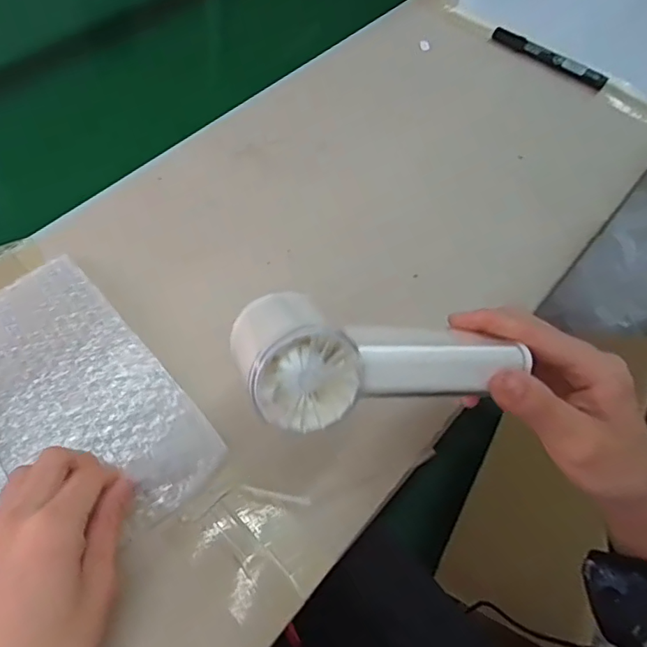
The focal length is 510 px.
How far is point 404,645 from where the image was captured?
505mm

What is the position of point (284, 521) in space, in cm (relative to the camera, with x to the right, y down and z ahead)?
(-2.9, 12.3, 34.2)

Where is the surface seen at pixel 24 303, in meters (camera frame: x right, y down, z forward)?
(-0.228, -0.016, 0.361)

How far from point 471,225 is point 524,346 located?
0.790ft

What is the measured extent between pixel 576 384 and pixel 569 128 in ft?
1.10

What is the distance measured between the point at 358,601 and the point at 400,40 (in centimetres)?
59.3

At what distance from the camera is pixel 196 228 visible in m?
0.46

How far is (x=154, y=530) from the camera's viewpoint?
32.4cm

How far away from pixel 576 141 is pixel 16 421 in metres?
0.55

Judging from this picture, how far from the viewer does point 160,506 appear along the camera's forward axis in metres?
0.33

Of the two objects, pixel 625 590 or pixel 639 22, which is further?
pixel 639 22

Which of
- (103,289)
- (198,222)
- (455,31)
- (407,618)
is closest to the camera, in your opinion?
(103,289)

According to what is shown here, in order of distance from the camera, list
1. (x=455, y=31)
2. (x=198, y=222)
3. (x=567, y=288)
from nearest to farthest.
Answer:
(x=198, y=222)
(x=455, y=31)
(x=567, y=288)

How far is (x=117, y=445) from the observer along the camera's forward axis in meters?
0.34

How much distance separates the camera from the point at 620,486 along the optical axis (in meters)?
0.30

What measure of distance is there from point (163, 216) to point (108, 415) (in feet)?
0.63

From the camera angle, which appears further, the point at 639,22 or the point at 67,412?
the point at 639,22

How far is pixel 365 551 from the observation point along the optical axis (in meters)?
0.53

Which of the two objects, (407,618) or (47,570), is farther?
(407,618)

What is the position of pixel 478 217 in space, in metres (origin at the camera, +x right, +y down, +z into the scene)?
(0.142, -0.105, 0.506)

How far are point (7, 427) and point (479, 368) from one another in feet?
0.96

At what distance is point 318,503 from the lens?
35.2 centimetres

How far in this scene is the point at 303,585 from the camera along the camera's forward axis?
329mm
